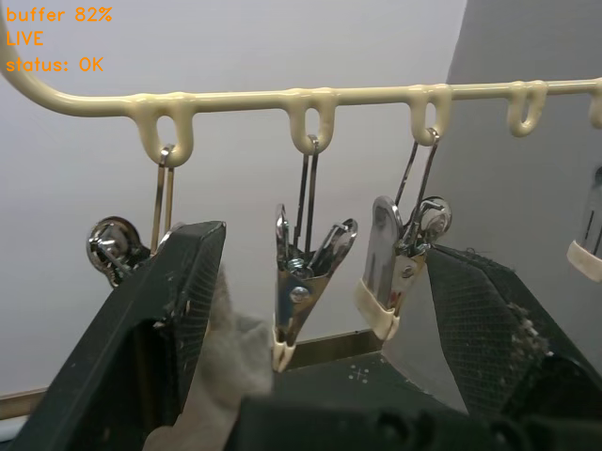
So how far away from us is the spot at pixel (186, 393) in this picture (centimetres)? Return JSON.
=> {"result_cm": 7.2}
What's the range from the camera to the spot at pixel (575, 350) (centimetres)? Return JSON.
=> {"result_cm": 6.2}
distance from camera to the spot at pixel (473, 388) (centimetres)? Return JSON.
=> {"result_cm": 7.8}
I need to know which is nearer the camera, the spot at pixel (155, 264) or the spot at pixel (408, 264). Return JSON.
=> {"result": "spot at pixel (155, 264)"}
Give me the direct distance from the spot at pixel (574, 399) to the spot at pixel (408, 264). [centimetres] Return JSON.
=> {"result_cm": 11.5}
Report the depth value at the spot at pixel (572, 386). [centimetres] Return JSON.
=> {"result_cm": 6.1}
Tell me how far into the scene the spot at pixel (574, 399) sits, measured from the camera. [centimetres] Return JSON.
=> {"result_cm": 6.1}
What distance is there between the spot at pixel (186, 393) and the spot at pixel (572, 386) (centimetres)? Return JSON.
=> {"result_cm": 6.9}
